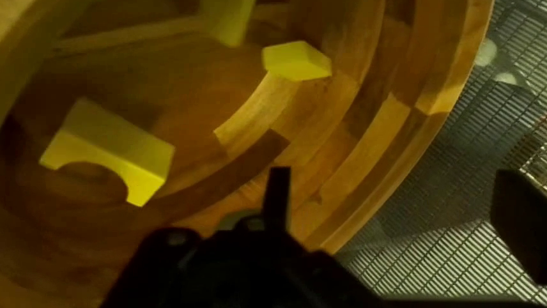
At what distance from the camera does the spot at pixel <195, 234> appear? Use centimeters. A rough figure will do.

~11 cm

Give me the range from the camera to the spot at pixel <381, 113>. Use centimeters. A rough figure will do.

~29 cm

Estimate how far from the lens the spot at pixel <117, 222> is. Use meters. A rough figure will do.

~0.29 m

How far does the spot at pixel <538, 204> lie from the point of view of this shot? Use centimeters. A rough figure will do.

~13 cm

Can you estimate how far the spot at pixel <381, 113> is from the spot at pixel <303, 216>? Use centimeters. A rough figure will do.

~9 cm

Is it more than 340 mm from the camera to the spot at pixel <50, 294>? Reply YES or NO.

NO

